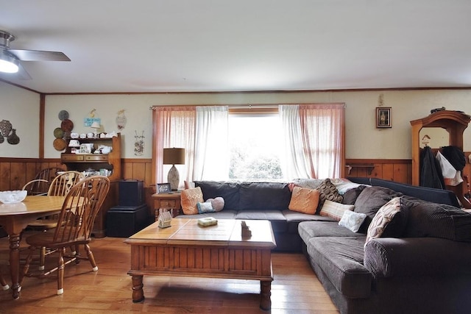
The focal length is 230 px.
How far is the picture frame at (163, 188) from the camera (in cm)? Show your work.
Opposite edges: (156, 188), (171, 188)
Physical span ~ 22.2 cm
Span in pixels = 171 - 156 = 15 px
Distance = focal length * physical span / span in pixels = 230 * 22.2 / 15 = 340.4 cm
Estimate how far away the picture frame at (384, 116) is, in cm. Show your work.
Opposite edges: (383, 106), (383, 128)
Physical span ~ 35.1 cm
Span in pixels = 128 - 106 = 22 px
Distance = focal length * physical span / span in pixels = 230 * 35.1 / 22 = 367.0 cm
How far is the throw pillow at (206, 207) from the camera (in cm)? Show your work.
Opposite edges: (197, 208), (213, 206)
Physical span ~ 22.1 cm
Span in pixels = sqrt((213 - 197)**2 + (208 - 206)**2) = 16 px
Distance = focal length * physical span / span in pixels = 230 * 22.1 / 16 = 317.7 cm
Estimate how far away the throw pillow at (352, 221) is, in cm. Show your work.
Opposite edges: (342, 214), (362, 224)
Physical span ~ 22.3 cm
Span in pixels = sqrt((362 - 342)**2 + (224 - 214)**2) = 22 px
Distance = focal length * physical span / span in pixels = 230 * 22.3 / 22 = 233.1 cm
